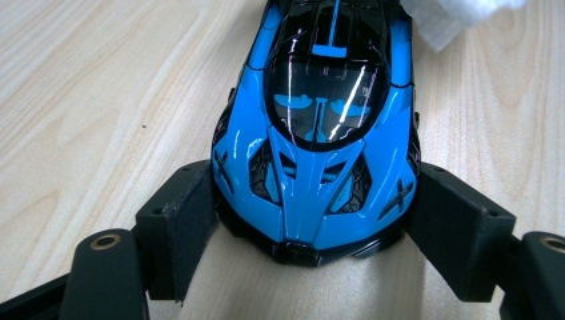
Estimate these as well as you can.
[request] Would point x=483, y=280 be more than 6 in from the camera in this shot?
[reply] No.
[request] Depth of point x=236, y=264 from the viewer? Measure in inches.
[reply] 3.9 in.
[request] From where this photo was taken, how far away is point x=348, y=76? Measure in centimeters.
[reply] 9.0 cm.
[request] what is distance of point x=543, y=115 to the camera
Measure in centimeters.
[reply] 12.4 cm.
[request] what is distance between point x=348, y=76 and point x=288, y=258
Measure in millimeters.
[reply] 57 mm.
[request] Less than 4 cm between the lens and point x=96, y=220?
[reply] No.
